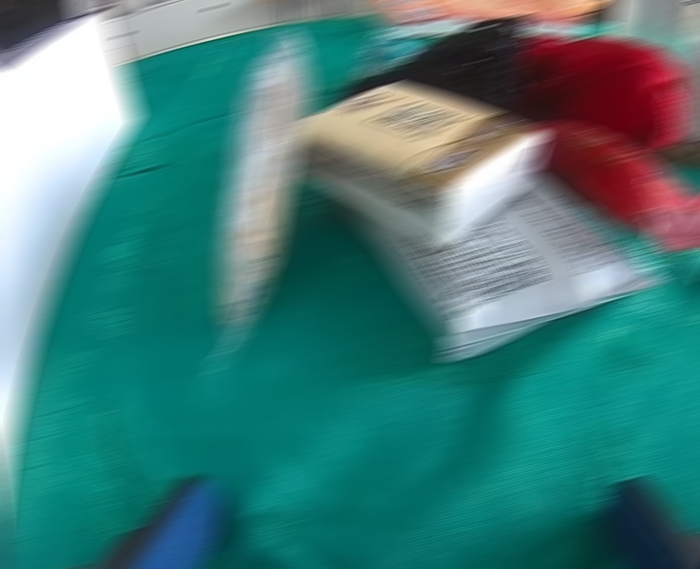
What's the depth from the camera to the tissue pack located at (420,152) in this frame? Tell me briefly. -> Estimated at 5 inches.
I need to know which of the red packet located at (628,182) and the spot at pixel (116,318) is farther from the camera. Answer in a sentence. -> It would be the spot at pixel (116,318).
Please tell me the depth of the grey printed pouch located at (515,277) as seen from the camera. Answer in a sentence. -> The grey printed pouch located at (515,277) sits about 5 inches away.
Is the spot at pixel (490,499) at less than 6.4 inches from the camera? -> Yes
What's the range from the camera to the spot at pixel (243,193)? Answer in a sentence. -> I'd say 5 inches.
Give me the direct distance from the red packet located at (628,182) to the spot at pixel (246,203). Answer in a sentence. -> I get 5 inches.
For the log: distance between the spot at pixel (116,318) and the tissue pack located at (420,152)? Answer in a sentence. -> It comes to 5 inches.
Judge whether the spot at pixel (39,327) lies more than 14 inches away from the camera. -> No
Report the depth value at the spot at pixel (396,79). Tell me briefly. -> 8 inches.
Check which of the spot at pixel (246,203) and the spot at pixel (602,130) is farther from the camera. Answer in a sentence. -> The spot at pixel (602,130) sits farther back.
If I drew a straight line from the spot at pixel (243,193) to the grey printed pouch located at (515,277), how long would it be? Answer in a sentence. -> I'd say 3 inches.
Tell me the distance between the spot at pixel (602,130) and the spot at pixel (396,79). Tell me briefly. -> Close to 4 inches.
